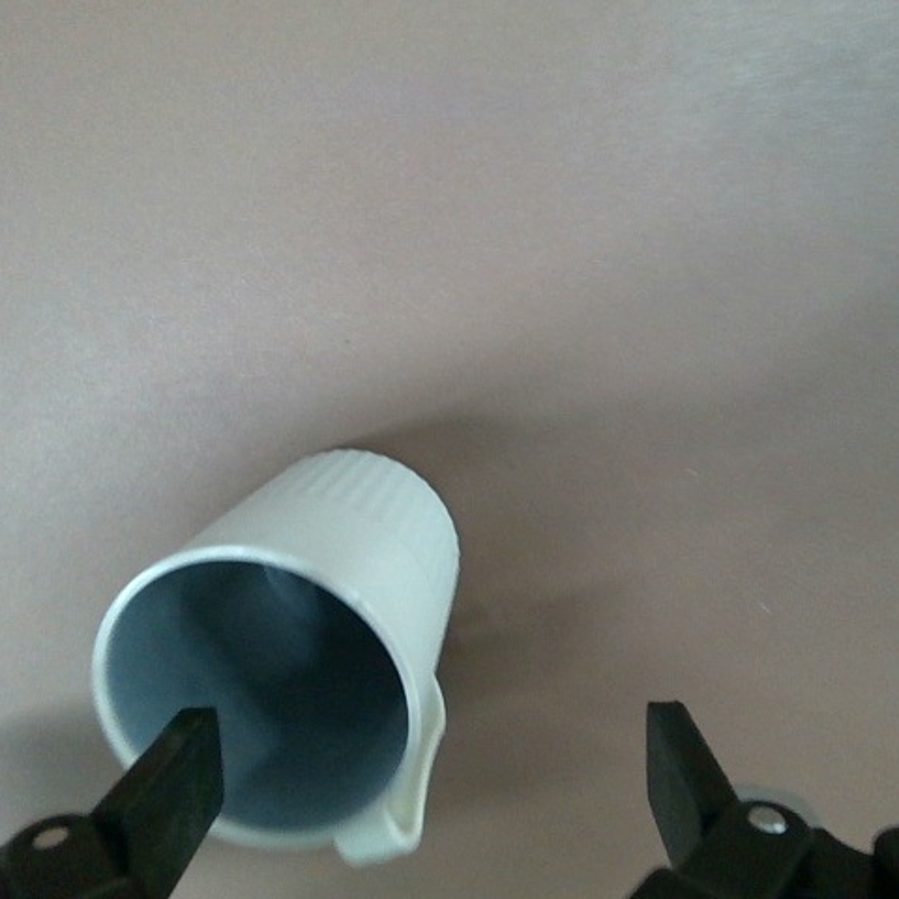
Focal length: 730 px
Question: Is the cup located at (293, 647) left or right of the robot hand? Answer in a sentence.
Answer: To grasp the cup located at (293, 647), the jaws have to slide left.

Question: Estimate how much forward motion is left before the fingertips draw even with the cup located at (293, 647). Answer in a sentence.
Answer: Ignoring sideways offset, the cup located at (293, 647) is ahead of the fingertips along the gripper's axis by 2.7 inches.

